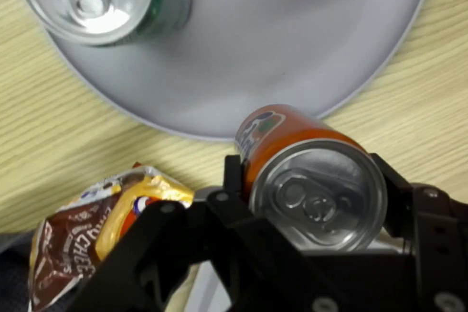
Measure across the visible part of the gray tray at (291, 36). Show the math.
Real size ≈ 22.8 cm
Edges: (61, 53), (393, 53)
Size in the image = 393 - 61 = 332 px
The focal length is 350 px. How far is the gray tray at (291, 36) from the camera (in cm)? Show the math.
Depth = focal length · real size / size in the image = 350 · 22.8 / 332 = 24.0 cm
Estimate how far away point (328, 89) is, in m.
0.252
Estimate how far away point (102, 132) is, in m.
0.262
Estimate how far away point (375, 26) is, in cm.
24.4
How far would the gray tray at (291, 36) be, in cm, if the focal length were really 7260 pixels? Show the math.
Depth = focal length · real size / size in the image = 7260 · 22.8 / 332 = 498.6 cm
